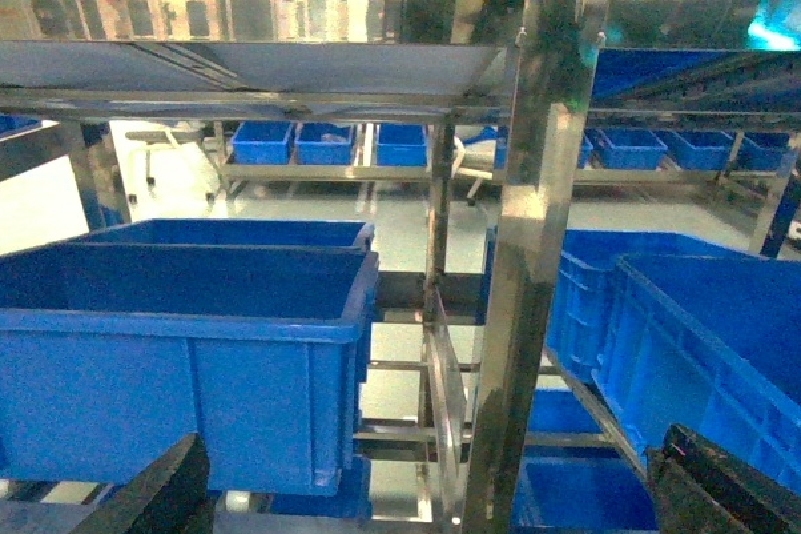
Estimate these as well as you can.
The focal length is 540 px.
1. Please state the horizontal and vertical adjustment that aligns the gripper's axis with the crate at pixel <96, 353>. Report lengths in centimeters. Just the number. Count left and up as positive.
(+24.8, -17.4)
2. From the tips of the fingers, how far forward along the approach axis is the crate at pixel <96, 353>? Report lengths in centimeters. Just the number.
30.3
